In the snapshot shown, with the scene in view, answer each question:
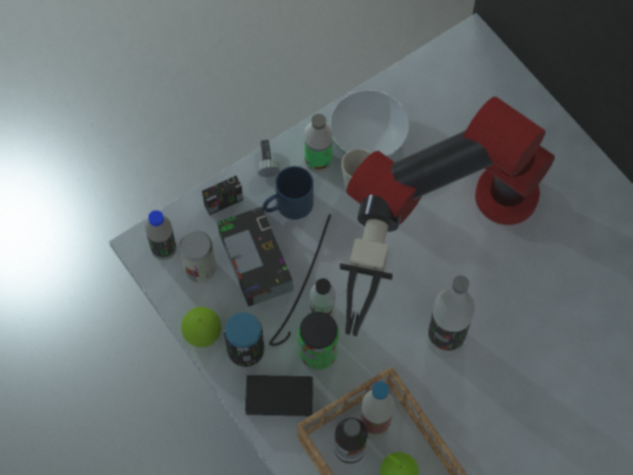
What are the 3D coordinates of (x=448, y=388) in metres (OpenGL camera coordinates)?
(0.262, -0.299, -2.540)

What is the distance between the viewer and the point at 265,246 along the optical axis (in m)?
2.601

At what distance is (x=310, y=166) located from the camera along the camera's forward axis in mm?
2724

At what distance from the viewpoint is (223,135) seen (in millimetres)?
3547

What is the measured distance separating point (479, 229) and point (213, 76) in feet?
3.989

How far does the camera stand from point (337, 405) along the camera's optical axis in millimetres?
2440

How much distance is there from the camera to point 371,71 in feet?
11.918

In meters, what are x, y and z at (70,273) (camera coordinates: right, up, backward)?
(-0.648, -0.095, -3.374)

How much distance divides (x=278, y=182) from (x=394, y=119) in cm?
30.8

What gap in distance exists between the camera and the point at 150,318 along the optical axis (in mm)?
3323

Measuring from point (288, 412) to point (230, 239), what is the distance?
374 mm

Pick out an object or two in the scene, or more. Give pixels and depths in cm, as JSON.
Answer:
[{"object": "jar", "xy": [244, 339], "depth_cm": 245.0}]

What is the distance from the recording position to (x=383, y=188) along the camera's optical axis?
7.686 feet

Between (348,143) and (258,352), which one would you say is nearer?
(258,352)

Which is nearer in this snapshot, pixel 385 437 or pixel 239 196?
pixel 385 437

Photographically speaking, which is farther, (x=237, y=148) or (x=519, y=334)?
(x=237, y=148)

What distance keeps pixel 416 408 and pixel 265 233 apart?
48.0 centimetres

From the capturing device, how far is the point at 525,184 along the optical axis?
2514 millimetres
